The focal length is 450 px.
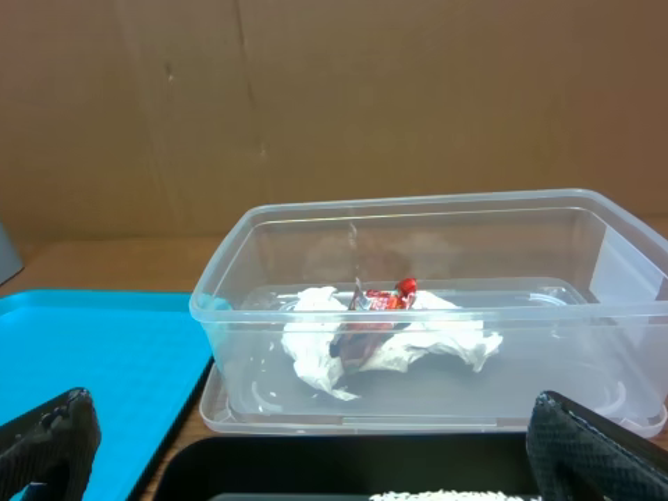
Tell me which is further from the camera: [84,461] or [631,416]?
[631,416]

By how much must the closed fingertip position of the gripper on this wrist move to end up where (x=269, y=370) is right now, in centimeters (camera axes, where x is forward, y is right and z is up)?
(20.6, -3.8, -4.6)

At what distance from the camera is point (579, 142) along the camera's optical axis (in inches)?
21.99

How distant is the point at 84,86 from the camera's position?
1.870 ft

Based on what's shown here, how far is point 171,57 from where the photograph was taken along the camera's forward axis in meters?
0.546

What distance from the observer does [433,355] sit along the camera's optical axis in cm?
28.0

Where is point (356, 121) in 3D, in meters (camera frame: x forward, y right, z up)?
(0.567, 0.028, 0.161)

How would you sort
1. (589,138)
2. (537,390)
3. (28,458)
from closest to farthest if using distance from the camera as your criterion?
(28,458) < (537,390) < (589,138)

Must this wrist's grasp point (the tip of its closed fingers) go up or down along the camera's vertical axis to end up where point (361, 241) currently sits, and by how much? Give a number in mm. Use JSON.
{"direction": "up", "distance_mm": 43}

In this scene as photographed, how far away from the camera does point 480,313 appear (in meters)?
0.259

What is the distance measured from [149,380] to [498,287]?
33.8 cm

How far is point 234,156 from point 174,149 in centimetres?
8.4

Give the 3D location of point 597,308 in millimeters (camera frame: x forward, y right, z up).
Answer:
(255, 145, -32)

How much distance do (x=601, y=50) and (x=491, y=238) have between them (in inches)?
10.60

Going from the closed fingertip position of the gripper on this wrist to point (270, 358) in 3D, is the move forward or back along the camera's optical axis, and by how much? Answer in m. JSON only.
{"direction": "forward", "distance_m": 0.198}

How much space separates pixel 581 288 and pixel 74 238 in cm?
68.5

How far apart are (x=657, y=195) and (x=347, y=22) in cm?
43.9

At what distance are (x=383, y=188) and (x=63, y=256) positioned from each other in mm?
469

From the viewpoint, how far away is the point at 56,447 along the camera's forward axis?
7.8 centimetres

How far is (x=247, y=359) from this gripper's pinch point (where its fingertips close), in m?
0.210

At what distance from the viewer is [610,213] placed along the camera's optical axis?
0.370 metres

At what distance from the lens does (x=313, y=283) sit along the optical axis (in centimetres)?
47.0

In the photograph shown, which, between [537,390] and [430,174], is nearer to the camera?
[537,390]

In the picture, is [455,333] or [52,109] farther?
[52,109]

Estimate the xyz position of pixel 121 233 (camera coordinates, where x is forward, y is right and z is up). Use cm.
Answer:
(67.1, -32.4, 2.7)

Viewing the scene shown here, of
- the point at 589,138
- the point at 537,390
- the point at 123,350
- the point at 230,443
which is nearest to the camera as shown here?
the point at 230,443

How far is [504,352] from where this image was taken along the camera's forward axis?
0.903 ft
